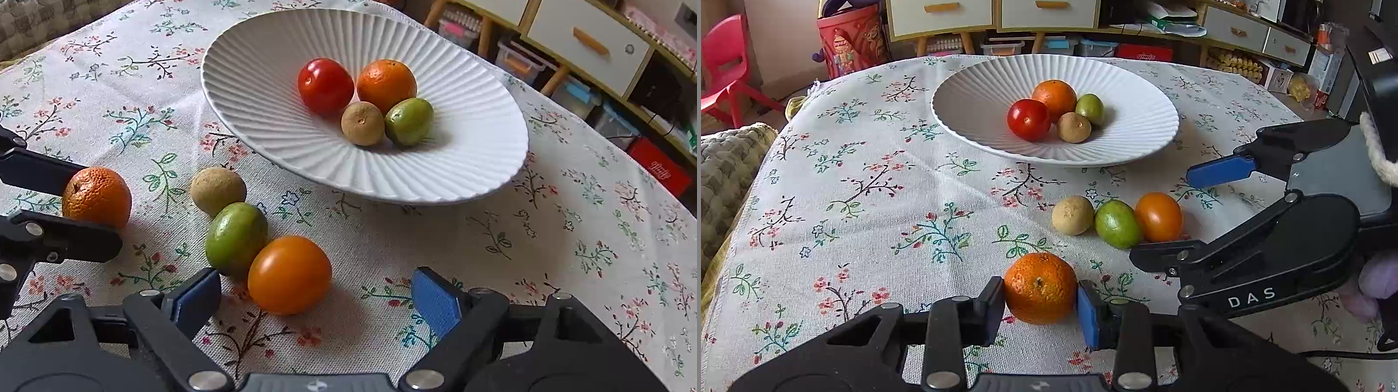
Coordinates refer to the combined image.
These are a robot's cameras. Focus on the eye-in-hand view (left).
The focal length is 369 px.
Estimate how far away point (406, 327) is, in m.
0.153
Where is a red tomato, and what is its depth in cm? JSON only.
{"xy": [325, 86], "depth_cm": 22.1}
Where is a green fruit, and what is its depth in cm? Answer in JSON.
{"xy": [409, 121], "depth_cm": 21.4}
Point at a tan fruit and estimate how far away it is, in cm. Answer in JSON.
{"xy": [219, 190], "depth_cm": 16.8}
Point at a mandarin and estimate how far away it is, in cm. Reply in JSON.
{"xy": [387, 86], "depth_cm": 22.7}
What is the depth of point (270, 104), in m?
0.214
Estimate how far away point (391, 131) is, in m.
0.219
